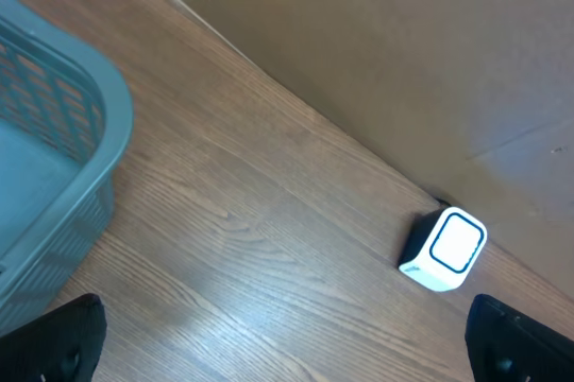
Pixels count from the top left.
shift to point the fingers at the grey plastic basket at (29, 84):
left: 233 mm and up: 23 mm
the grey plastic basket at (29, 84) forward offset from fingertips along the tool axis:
257 mm
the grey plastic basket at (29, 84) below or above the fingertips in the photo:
above
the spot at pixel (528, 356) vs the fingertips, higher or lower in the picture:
lower
